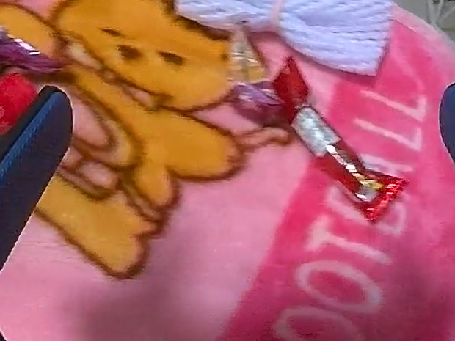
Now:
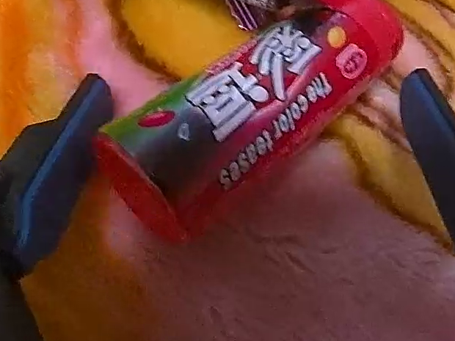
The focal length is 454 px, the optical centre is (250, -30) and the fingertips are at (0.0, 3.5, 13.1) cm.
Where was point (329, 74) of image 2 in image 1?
out of view
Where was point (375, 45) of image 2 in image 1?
[13, 105]
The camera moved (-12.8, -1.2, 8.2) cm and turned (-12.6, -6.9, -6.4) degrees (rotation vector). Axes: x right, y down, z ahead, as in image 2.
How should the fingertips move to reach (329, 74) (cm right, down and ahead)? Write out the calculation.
Match in image 1: out of view, so can't triangulate
Estimated depth ≈ 11.1 cm
Right of the camera = (x - centre x) · depth / focal length = (329 - 250) · 11.1 / 454 = 1.9 cm
Down from the camera = (y - centre y) · depth / focal length = (74 - (-30)) · 11.1 / 454 = 2.5 cm
Offset = (right, down, depth) - fingertips = (1.9, 2.5, 11.1) - (0.0, 3.5, 13.1) = (1.9, -1.0, -2.0) cm
If I closed now, would that point be between the fingertips? maybe
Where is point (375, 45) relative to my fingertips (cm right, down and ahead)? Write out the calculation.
Match in image 1: (13, 105)
Lens distortion: too large to triangulate
Estimated depth ≈ 12.5 cm
Right of the camera ≈ 3.6 cm
Down from the camera ≈ 2.2 cm
Offset = (right, down, depth) - fingertips = (3.6, 2.2, 12.5) - (0.0, 3.5, 13.1) = (3.6, -1.3, -0.6) cm
If I closed now, would that point be between the fingertips? maybe
